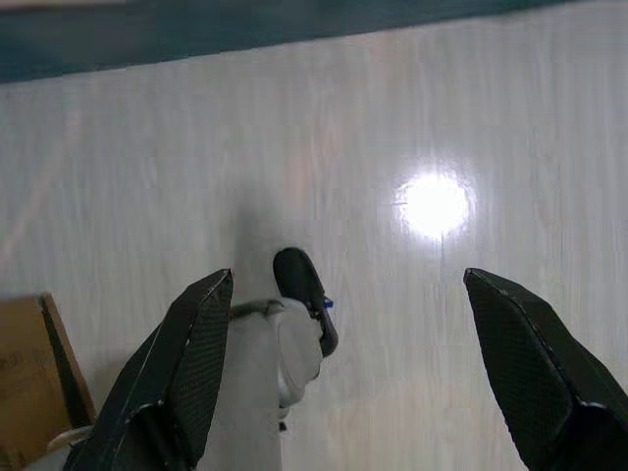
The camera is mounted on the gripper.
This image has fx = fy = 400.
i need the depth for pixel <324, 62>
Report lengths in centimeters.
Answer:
64.5
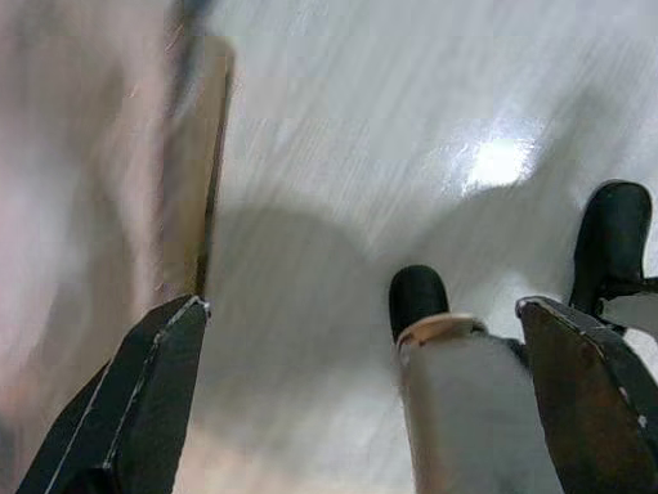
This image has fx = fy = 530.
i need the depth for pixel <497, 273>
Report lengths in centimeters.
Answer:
60.2
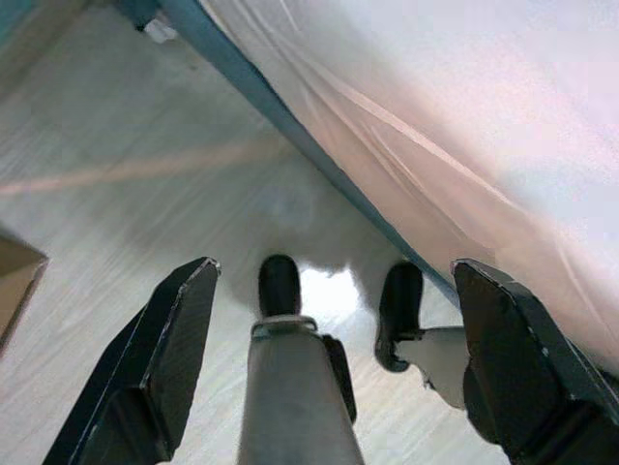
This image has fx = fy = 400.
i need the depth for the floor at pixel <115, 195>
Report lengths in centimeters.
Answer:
61.3
